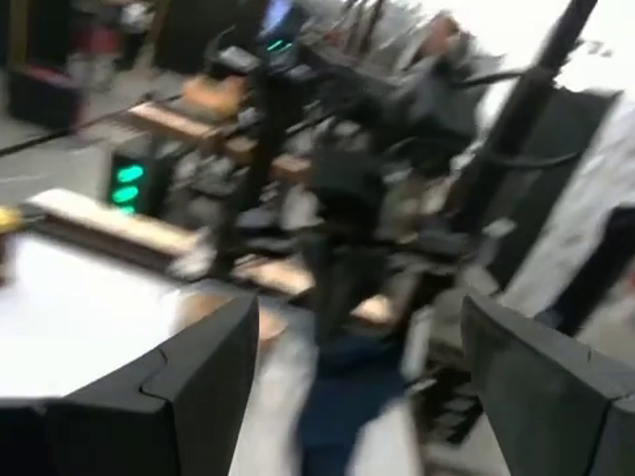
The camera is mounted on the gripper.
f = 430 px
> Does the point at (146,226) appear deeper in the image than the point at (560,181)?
No.
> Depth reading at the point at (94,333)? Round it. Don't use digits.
Sixty-one centimetres.
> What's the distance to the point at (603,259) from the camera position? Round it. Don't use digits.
Seventy-six centimetres.
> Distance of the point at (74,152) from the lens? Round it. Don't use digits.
Three hundred twenty centimetres.
